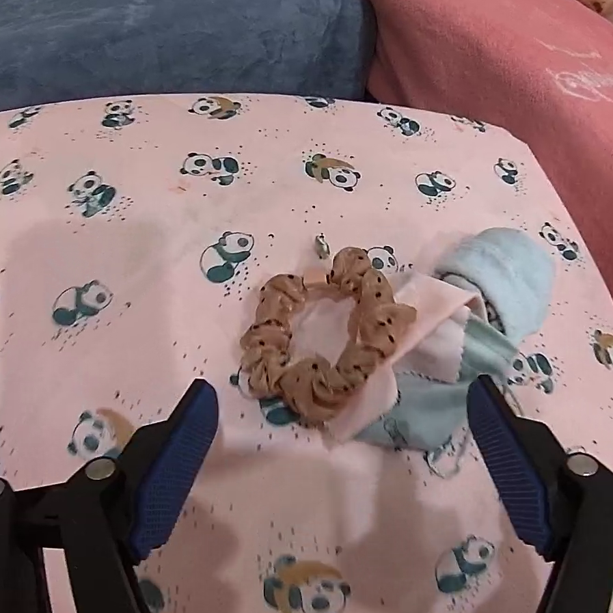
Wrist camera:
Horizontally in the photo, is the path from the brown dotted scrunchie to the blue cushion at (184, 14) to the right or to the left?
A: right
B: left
B
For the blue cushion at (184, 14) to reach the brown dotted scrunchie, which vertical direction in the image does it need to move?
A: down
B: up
A
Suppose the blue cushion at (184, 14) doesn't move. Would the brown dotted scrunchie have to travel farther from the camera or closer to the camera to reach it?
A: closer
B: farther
B
